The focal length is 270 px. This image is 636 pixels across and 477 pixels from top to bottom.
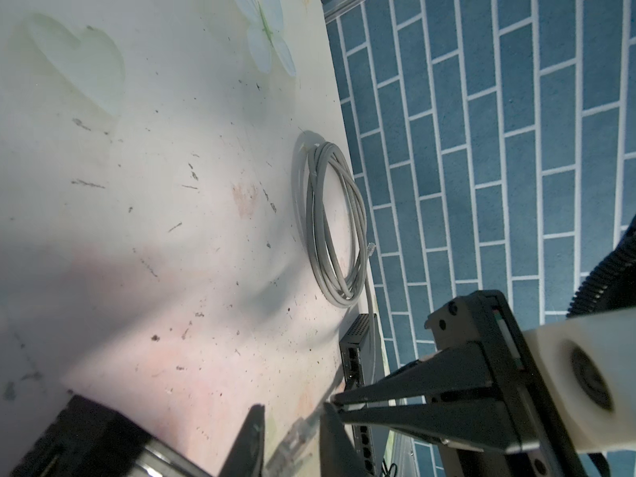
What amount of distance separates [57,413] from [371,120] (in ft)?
1.717

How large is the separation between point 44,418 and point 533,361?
20.6 centimetres

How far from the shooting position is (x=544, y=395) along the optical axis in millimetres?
132

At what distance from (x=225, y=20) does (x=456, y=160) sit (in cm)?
40.3

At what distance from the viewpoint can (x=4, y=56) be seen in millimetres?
83

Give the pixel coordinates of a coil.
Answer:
(331, 231)

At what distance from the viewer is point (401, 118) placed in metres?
0.486

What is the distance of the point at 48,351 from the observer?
7.9 centimetres

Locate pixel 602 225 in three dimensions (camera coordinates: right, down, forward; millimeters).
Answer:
(407, -15, 436)

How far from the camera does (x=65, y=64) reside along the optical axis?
3.90 inches

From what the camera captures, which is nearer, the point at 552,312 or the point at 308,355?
the point at 308,355

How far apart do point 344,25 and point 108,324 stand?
0.541 meters

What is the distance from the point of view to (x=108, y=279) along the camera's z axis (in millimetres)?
99

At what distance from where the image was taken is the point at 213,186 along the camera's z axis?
16.2 cm

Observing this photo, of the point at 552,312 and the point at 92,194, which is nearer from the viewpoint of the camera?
the point at 92,194

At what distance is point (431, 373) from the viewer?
0.458 ft

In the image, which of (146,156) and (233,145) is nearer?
(146,156)

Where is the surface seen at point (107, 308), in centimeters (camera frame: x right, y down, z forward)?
(-8.5, 2.6, 9.7)
